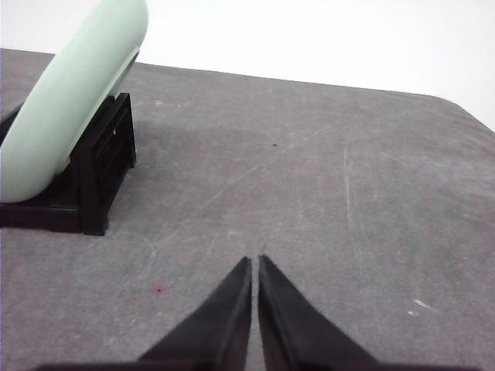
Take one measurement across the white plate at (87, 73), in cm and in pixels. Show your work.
Real size ≈ 4.1 cm
Edges: (39, 78), (93, 114)
Size in pixels = √((93 - 39)² + (114 - 78)²) = 65 px
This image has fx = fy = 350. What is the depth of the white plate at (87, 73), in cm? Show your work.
Depth = focal length · real size / size in pixels = 350 · 4.1 / 65 = 22.1 cm
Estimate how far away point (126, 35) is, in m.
0.229
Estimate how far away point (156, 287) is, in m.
0.252
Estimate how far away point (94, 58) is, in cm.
20.8
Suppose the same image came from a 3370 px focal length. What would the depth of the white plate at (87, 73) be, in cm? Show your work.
Depth = focal length · real size / size in pixels = 3370 · 4.1 / 65 = 212.6 cm
